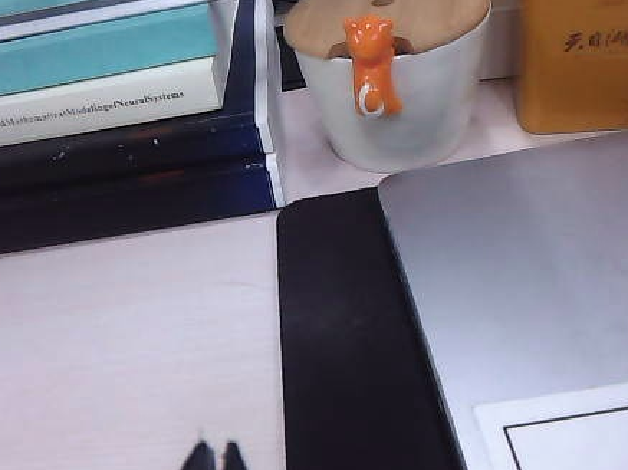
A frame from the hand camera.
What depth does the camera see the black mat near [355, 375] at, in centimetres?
Approximately 25.4 centimetres.

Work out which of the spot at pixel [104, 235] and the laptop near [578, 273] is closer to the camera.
The laptop near [578, 273].

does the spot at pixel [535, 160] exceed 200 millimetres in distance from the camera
Yes.

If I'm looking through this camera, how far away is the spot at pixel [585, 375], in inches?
Approximately 8.7 inches.

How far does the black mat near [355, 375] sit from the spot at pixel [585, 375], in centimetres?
Approximately 8.0 centimetres.

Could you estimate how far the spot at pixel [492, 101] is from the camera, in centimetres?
Approximately 39.9 centimetres.

